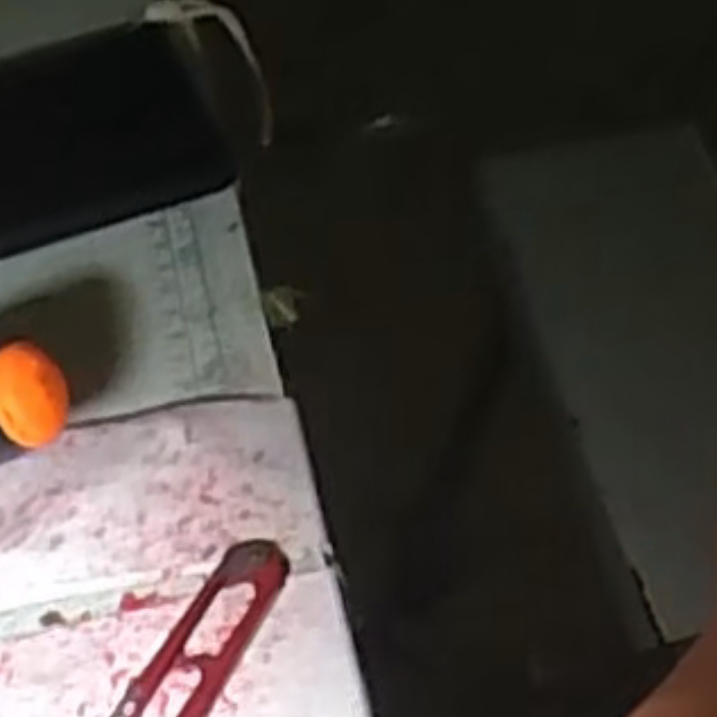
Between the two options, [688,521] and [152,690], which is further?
[688,521]

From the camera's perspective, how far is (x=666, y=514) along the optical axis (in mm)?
718

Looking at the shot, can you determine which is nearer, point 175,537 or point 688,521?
point 175,537

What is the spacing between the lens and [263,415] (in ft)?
1.487

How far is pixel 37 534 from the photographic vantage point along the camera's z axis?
0.416 m

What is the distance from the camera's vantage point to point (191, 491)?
431 millimetres

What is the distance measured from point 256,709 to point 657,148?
54.8 centimetres

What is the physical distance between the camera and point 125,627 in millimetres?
411

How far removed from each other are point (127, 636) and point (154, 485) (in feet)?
0.151

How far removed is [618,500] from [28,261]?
346 millimetres

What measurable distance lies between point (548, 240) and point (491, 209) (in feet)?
0.123

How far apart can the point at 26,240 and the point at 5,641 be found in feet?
0.486

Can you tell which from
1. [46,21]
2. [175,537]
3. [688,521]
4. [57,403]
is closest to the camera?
[57,403]

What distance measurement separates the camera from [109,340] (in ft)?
1.566

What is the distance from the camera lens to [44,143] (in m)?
0.543

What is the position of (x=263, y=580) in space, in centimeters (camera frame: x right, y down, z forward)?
(-2.8, 6.5, 42.0)

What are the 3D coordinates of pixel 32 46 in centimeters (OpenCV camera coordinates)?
(-12.4, -11.9, 55.6)

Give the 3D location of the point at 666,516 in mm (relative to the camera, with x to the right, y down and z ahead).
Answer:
(155, 80, 715)

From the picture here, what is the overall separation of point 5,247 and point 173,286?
2.31 inches

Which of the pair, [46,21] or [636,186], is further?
[636,186]

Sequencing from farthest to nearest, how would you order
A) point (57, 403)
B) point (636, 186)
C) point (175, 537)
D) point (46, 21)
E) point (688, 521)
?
point (636, 186) > point (688, 521) > point (46, 21) > point (175, 537) > point (57, 403)

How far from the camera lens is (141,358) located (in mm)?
472

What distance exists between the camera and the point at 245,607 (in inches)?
16.43
